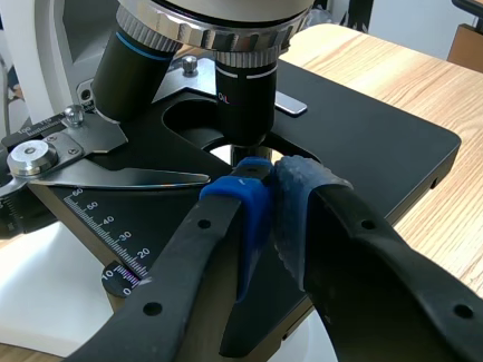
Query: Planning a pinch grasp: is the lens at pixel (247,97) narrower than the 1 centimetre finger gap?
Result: No.
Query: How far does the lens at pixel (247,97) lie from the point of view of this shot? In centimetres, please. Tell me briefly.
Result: The camera sees the lens at pixel (247,97) at a depth of 15.3 centimetres.
